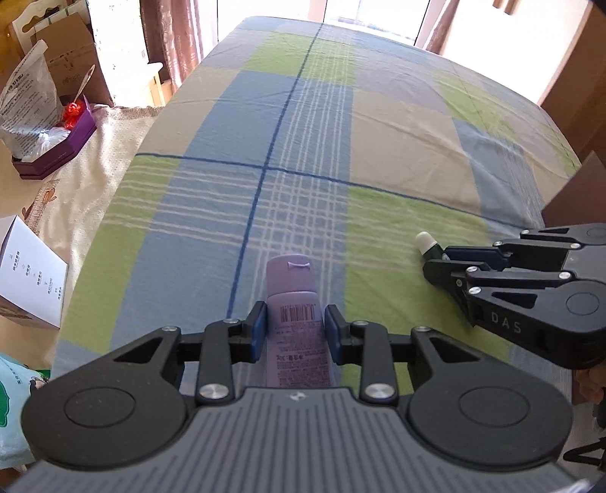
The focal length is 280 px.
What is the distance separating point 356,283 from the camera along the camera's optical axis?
18.9 cm

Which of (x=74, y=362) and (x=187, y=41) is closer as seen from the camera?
(x=74, y=362)

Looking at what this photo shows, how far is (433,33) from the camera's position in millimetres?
989

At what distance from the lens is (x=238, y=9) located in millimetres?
1250

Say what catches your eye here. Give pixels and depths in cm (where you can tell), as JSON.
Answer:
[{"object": "purple box", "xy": [57, 148]}, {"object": "lilac tube", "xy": [291, 303], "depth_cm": 14.1}, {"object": "white carton", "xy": [30, 280]}, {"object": "checked bedsheet", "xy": [378, 144], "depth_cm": 26.8}]

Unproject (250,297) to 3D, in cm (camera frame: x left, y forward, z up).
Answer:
(2.9, 17.6, -3.5)

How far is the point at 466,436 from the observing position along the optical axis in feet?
0.13

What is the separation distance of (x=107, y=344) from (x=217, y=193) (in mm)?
140

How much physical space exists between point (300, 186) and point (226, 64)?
0.782 ft

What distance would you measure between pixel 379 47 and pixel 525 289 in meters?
0.50

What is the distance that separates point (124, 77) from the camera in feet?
2.52

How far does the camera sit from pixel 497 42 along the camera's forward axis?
24.18 inches

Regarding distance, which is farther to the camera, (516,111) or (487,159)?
(516,111)

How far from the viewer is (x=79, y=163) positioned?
558mm

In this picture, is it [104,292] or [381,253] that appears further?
[381,253]

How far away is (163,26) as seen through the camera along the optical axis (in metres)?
0.92

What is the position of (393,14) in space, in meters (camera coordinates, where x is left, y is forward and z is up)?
(-0.782, 1.642, 1.854)

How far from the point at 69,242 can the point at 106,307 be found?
45.6 cm
